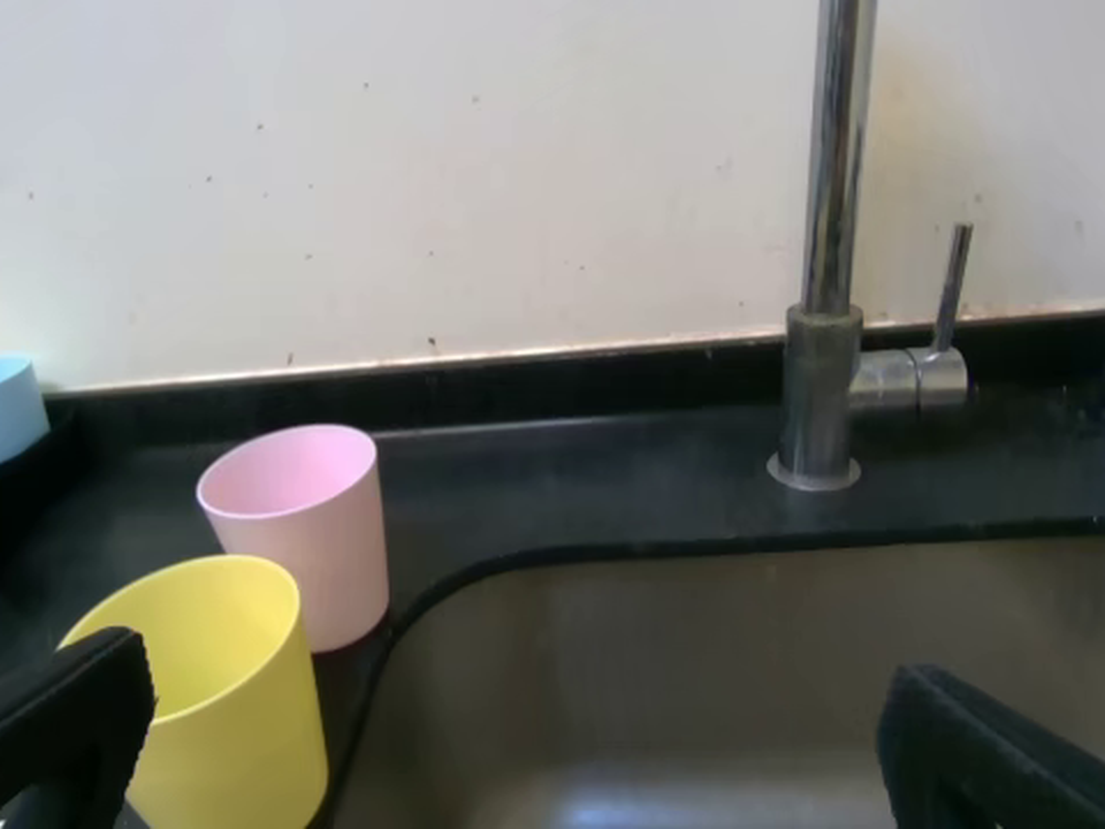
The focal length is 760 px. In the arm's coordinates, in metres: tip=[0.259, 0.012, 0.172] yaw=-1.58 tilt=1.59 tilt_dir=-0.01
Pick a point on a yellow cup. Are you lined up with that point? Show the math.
Yellow cup: at (233, 763)
Where the gripper would land if it went straight down: below the image
Error right in the image: about -0.100 m
Error up in the image: about 0.077 m
Image right, in the arm's axes = (cos(yaw), sin(yaw)) = (cos(-1.58), sin(-1.58)) = (-0.009, -1.000)
Image up, in the arm's axes = (-sin(yaw), cos(yaw)) = (1.000, -0.009)
Move = error right * image right + error up * image up = -0.100 * (-0.009, -1.000) + 0.077 * (1.000, -0.009) = (0.078, 0.099) m
Target = tip + move = (0.259, 0.012) + (0.078, 0.099) = (0.337, 0.111) m
Distance to move = sqrt(0.078^2 + 0.099^2) = 0.126 m
Lined up (within 0.02 m)? 0.126 >= 0.02, so no
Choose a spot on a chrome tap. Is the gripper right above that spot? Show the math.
Chrome tap: at (843, 381)
Where the gripper would land if it went straight down: below the image
Error right in the image: about 0.151 m
Error up in the image: about 0.289 m
Image right, in the arm's axes = (cos(yaw), sin(yaw)) = (cos(-1.58), sin(-1.58)) = (-0.009, -1.000)
Image up, in the arm's axes = (-sin(yaw), cos(yaw)) = (1.000, -0.009)
Move = error right * image right + error up * image up = 0.151 * (-0.009, -1.000) + 0.289 * (1.000, -0.009) = (0.288, -0.154) m
Target = tip + move = (0.259, 0.012) + (0.288, -0.154) = (0.547, -0.142) m
Distance to move = sqrt(0.288^2 + (-0.154)^2) = 0.327 m
Lined up (within 0.02 m)? 0.327 >= 0.02, so no
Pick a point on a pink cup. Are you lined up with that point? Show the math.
Pink cup: at (291, 487)
Where the gripper would land if it went straight down: below the image
Error right in the image: about -0.123 m
Error up in the image: about 0.224 m
Image right, in the arm's axes = (cos(yaw), sin(yaw)) = (cos(-1.58), sin(-1.58)) = (-0.009, -1.000)
Image up, in the arm's axes = (-sin(yaw), cos(yaw)) = (1.000, -0.009)
Move = error right * image right + error up * image up = -0.123 * (-0.009, -1.000) + 0.224 * (1.000, -0.009) = (0.225, 0.121) m
Target = tip + move = (0.259, 0.012) + (0.225, 0.121) = (0.484, 0.133) m
Distance to move = sqrt(0.225^2 + 0.121^2) = 0.255 m
Lined up (within 0.02 m)? 0.255 >= 0.02, so no
